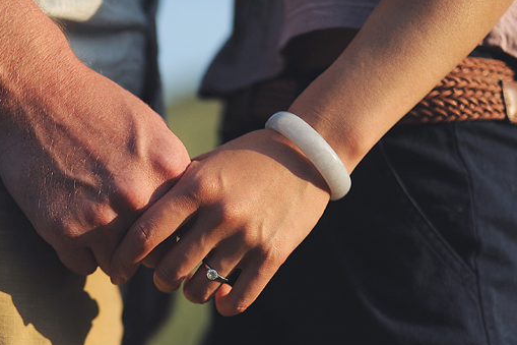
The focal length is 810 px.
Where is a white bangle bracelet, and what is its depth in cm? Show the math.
Location: (313, 151)
Opposite edges: (278, 112), (348, 191)
Apparent size = √((348 − 278)² + (191 − 112)²) = 106 px
Physical size ≈ 6.8 cm
Depth = focal length × physical size / apparent size = 810 × 6.8 / 106 = 52.0 cm
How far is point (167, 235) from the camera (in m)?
0.503
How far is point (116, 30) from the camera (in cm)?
61.0
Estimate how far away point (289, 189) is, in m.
0.517
